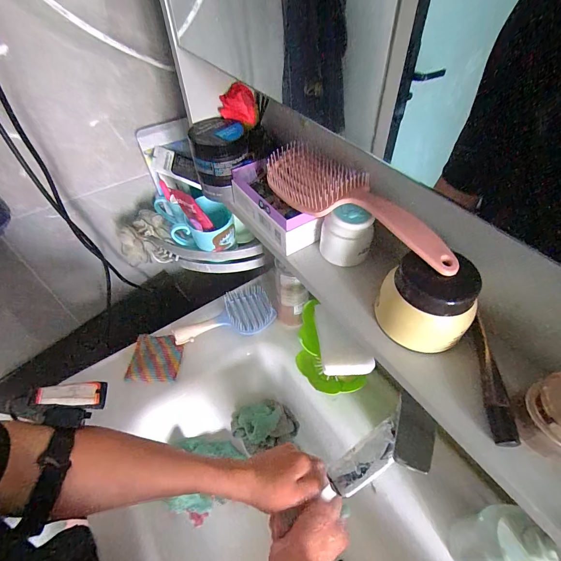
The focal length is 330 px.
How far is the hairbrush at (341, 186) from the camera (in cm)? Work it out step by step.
Edges: (267, 166), (454, 254)
Physical size across the view ~ 20.7 cm
Apparent size = sqrt((454 - 267)**2 + (254 - 166)**2) = 207 px
Depth = focal length * physical size / apparent size = 330 * 20.7 / 207 = 33.0 cm
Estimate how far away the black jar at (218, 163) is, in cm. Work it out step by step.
Edges: (217, 116), (217, 201)
Physical size across the view ~ 11.3 cm
Apparent size = 201 - 116 = 85 px
Depth = focal length * physical size / apparent size = 330 * 11.3 / 85 = 43.9 cm
